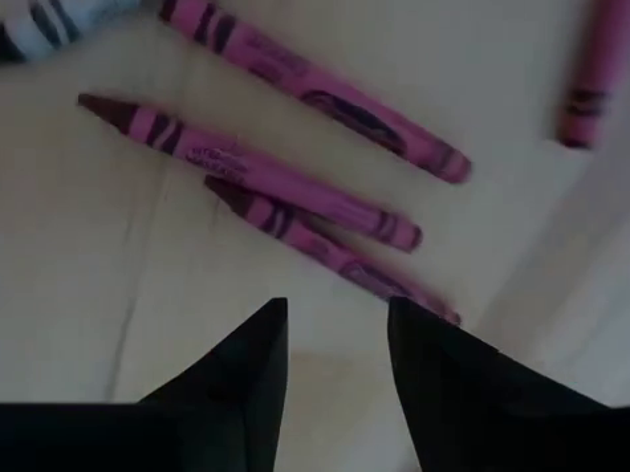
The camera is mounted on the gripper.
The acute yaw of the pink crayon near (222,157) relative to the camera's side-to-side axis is 28°.
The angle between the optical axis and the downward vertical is 30°.
